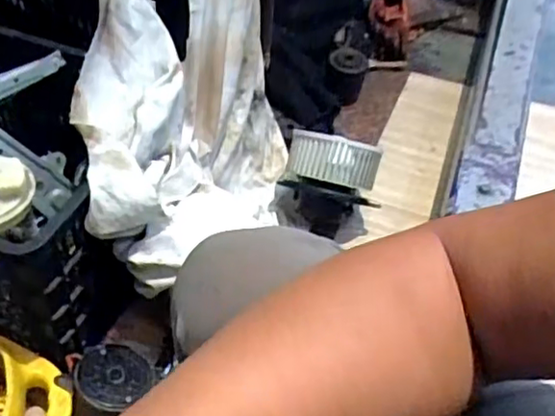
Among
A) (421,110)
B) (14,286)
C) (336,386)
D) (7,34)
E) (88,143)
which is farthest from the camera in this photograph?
(421,110)

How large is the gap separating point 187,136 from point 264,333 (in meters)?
0.689

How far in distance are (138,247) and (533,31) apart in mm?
942

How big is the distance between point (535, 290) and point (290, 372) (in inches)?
4.23

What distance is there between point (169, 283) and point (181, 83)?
28.6cm

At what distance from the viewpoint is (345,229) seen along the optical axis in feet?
3.515

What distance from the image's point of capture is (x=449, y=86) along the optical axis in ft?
4.807

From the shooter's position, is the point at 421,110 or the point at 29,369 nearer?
the point at 29,369

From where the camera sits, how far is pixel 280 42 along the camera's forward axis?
128.0cm

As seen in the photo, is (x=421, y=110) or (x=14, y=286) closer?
(x=14, y=286)

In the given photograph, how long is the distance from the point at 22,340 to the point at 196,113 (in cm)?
40.9

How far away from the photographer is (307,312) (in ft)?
0.968

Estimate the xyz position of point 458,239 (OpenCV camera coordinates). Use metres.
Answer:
(0.083, 0.016, 0.314)

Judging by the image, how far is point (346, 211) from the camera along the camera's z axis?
3.420 ft

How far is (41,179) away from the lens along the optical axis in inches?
33.96

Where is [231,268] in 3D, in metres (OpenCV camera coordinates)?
(-0.029, 0.037, 0.386)

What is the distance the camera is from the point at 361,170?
1.024m

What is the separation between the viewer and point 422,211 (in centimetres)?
116.3

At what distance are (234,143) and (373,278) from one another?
0.781m

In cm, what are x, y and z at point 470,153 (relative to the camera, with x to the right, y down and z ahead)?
(30.7, -8.6, 110.1)

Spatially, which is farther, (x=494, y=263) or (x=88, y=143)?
(x=88, y=143)

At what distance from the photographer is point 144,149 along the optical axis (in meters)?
0.780

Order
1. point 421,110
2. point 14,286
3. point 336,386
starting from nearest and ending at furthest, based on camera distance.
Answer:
point 336,386 → point 14,286 → point 421,110
